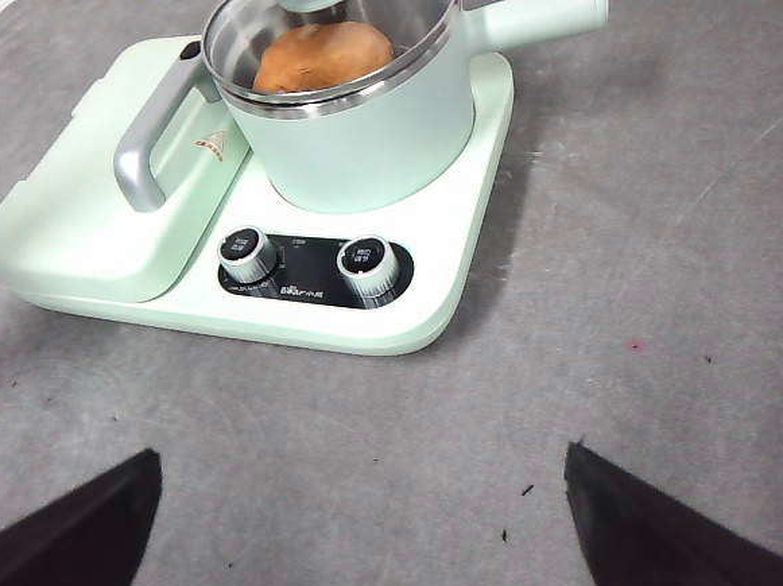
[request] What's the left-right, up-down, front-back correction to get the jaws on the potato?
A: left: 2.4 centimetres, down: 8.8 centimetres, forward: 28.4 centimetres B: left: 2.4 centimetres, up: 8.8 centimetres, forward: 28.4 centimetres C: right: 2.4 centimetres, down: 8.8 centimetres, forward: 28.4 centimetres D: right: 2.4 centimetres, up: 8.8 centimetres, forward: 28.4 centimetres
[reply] B
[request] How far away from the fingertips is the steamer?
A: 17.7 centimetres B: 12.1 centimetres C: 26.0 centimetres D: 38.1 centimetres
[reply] C
